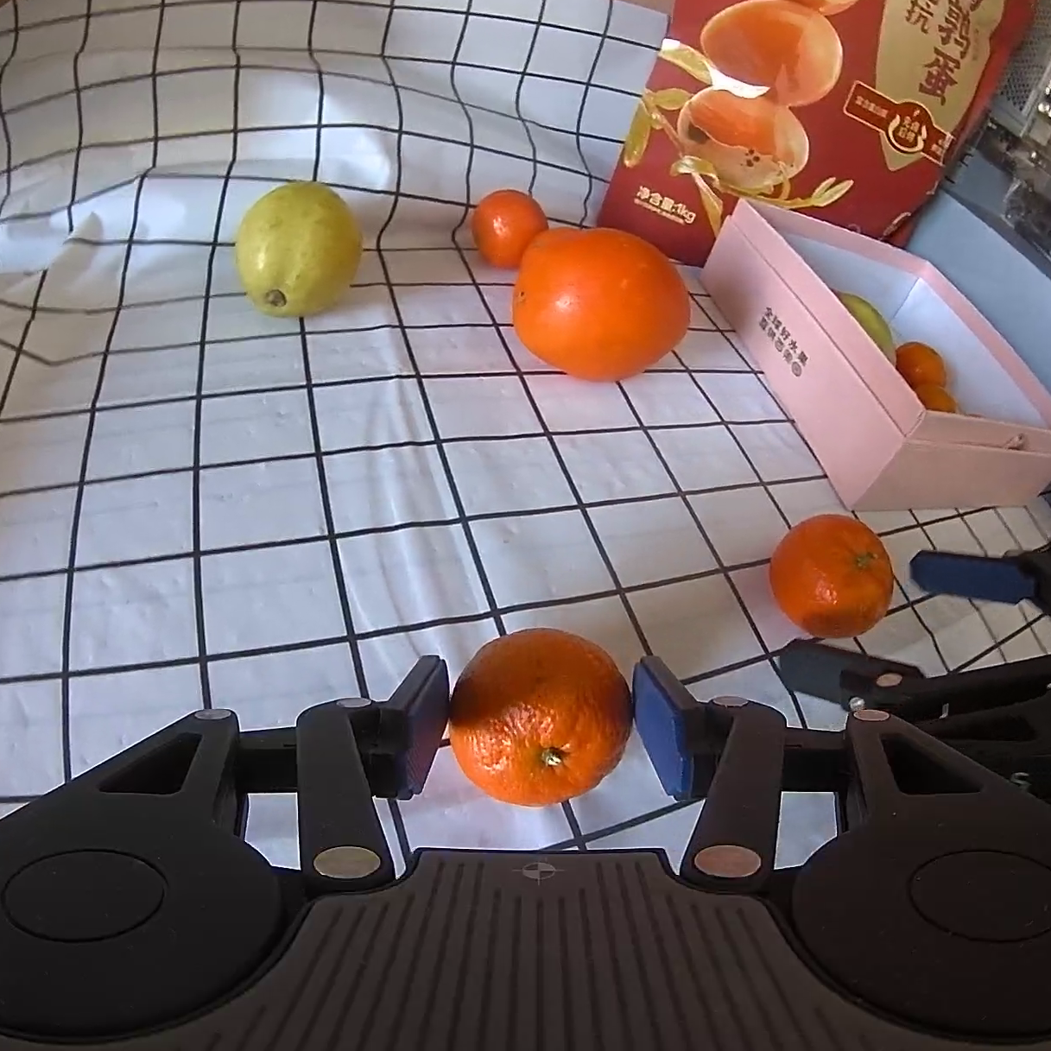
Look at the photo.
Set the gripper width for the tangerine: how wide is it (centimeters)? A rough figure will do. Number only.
4

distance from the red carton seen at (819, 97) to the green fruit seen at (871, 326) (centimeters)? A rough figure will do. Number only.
16

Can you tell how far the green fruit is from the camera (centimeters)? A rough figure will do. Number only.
30

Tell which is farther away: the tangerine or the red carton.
red carton

